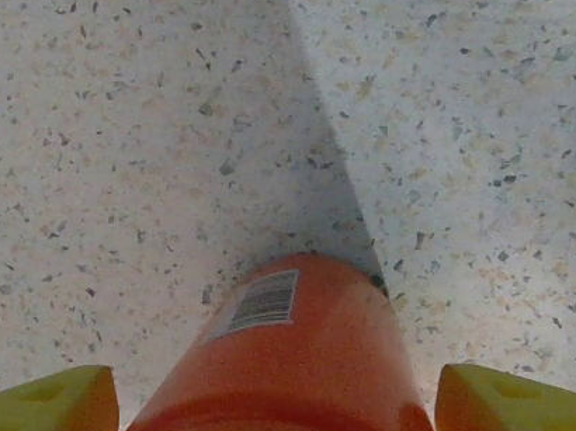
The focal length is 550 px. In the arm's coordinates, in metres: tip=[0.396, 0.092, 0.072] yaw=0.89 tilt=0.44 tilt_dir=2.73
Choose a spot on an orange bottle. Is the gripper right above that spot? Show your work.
Orange bottle: at (288, 414)
Going straight down, the gripper lands at: (301, 305)
Error right in the image ≈ 0.005 m, after correcting for the viewing angle (in raw pixels, the point is left of the landing spot)
Error up in the image ≈ 0.009 m, after correcting for the viewing angle (in raw pixels, the point is below the landing spot)
Image right, in the arm's axes = (cos(yaw), sin(yaw)) = (cos(0.89), sin(0.89)) = (0.629, 0.777)
Image up, in the arm's axes = (-sin(yaw), cos(yaw)) = (-0.777, 0.629)
Move = error right * image right + error up * image up = 0.005 * (0.629, 0.777) + 0.009 * (-0.777, 0.629) = (-0.004, 0.010) m
Goal = tip + move = (0.396, 0.092) + (-0.004, 0.010) = (0.392, 0.102) m
Length of the move = sqrt((-0.004)^2 + 0.010^2) = 0.011 m
Lined up (within 0.02 m)? 0.011 < 0.02, so yes
